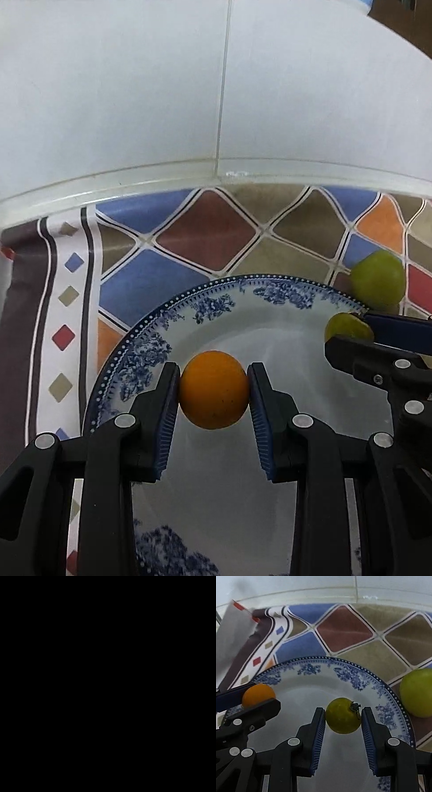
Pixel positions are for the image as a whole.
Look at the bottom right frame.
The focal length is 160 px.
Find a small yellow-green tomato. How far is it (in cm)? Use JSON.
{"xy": [343, 715], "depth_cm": 11.3}
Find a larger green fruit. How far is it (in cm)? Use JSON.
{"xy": [423, 692], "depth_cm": 12.5}
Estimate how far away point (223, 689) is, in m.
0.206
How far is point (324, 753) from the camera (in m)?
0.136
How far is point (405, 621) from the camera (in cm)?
20.0
